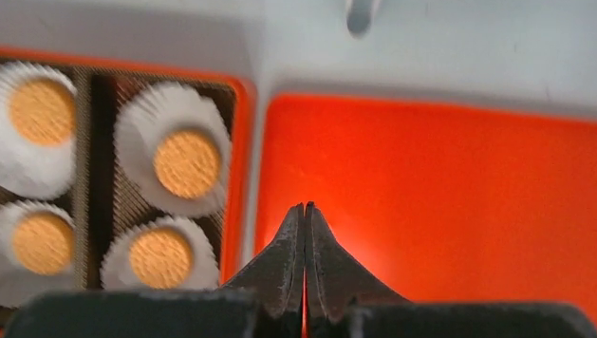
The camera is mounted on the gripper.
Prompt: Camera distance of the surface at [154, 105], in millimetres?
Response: 291 mm

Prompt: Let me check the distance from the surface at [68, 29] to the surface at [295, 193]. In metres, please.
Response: 0.204 m

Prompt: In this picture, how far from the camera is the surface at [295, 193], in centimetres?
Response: 31.3 cm

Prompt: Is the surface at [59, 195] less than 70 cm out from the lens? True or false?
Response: true

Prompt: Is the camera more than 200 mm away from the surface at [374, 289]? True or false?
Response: false

